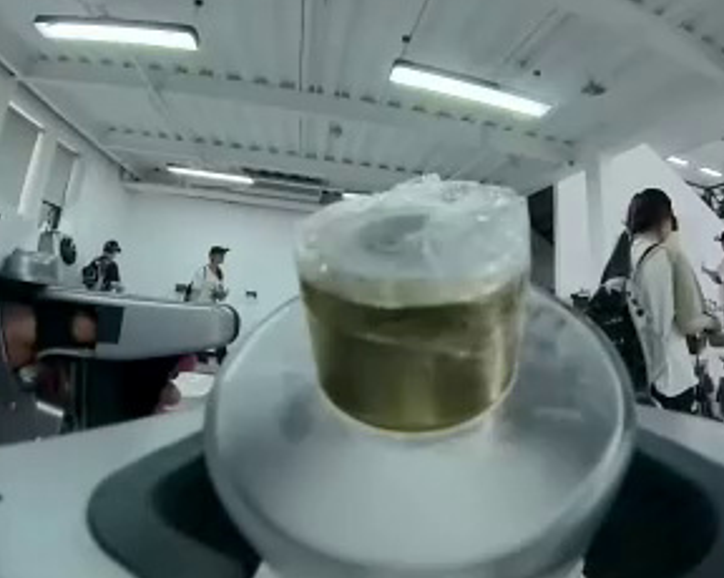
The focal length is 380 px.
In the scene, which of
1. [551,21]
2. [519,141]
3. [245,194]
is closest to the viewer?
[551,21]

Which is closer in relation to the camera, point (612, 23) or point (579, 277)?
point (612, 23)

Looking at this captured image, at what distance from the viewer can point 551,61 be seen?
7.153 feet

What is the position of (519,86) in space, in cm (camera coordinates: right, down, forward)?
(126.8, -163.1, 260.2)

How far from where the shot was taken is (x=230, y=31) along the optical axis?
2314mm

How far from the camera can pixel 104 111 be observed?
3.904m

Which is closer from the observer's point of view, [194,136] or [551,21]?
[551,21]

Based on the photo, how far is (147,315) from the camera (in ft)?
0.650

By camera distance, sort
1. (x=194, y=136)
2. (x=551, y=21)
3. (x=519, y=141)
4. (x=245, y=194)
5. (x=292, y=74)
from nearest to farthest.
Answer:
(x=551, y=21) < (x=292, y=74) < (x=519, y=141) < (x=194, y=136) < (x=245, y=194)

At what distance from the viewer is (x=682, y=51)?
59.36 inches

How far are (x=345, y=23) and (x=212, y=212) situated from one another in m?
4.020

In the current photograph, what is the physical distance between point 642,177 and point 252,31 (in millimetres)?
4158

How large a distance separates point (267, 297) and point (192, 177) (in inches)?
82.48

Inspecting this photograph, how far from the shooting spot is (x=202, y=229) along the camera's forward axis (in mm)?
5517

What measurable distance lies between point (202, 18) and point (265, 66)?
68.6 cm

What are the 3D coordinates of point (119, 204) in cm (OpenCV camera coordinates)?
(-380.7, -114.0, 543.3)

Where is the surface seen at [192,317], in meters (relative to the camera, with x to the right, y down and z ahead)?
(-0.095, 0.018, 0.212)

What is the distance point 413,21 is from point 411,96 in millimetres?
1006

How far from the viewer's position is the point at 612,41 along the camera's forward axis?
1.814m

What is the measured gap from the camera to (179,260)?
5513 millimetres

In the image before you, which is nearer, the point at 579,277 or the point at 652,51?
the point at 652,51

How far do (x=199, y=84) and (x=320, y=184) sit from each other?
2492 mm

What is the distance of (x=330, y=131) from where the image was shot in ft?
13.059
